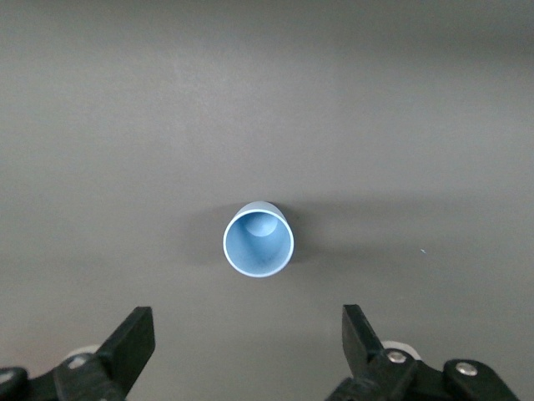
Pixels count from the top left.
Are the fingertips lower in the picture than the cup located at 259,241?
Yes.

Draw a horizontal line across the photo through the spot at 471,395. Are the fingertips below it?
No.

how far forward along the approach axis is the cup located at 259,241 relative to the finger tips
In the gripper's forward direction, the gap from the tips to the cup located at 259,241 measures 11.1 inches.

